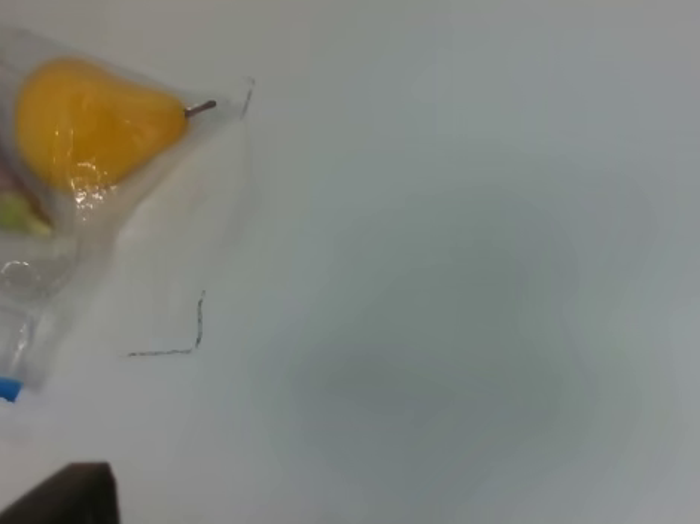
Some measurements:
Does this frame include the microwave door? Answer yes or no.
no

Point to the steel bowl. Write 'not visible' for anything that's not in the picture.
not visible

